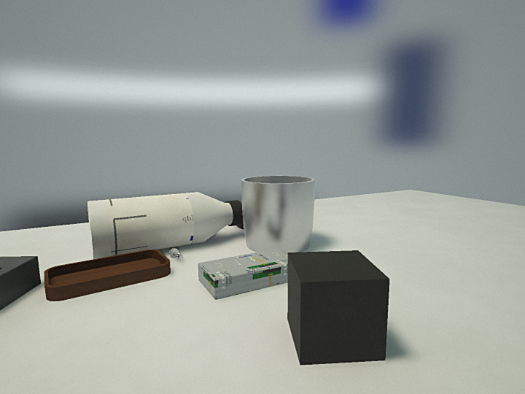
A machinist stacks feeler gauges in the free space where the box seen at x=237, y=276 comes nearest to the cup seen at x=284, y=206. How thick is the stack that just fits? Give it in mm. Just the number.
26
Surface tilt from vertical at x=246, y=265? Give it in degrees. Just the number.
90
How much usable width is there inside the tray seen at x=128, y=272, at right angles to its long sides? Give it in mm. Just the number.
45
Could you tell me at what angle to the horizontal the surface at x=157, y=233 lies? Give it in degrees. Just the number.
81
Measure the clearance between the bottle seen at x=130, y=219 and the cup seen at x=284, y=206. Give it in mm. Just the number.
8
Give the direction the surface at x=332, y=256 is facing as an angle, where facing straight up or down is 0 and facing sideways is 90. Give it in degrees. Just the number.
0
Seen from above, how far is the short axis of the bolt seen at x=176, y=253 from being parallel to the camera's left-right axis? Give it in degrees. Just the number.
41
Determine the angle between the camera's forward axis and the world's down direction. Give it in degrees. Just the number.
81
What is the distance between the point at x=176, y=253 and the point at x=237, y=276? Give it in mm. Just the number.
100
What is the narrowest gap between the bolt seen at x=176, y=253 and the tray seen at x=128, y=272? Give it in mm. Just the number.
10
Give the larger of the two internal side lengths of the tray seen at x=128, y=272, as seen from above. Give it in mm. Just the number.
87
